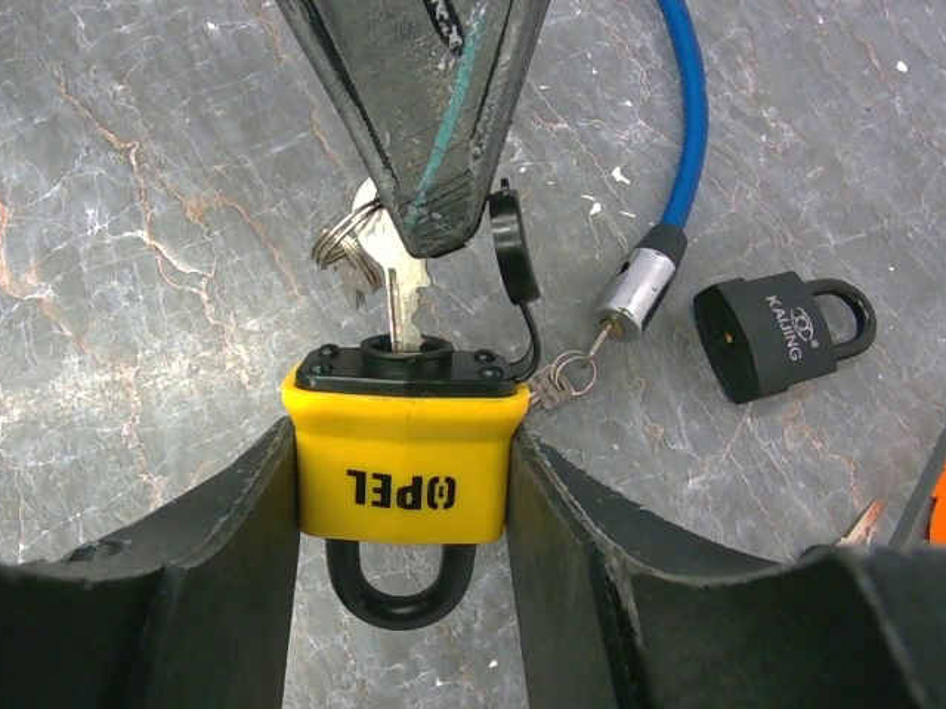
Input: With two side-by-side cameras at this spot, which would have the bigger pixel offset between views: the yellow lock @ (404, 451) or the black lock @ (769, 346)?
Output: The yellow lock.
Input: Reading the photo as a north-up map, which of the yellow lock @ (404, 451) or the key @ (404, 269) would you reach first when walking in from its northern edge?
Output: The key.
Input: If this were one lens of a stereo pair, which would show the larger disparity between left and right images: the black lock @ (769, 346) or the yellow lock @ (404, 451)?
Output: The yellow lock.
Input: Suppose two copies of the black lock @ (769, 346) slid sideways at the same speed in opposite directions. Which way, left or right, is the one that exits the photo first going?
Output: Right.
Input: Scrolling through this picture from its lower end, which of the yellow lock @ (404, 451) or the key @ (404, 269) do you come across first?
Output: The yellow lock.
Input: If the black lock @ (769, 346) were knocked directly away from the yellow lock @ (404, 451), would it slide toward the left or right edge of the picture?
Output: Right.
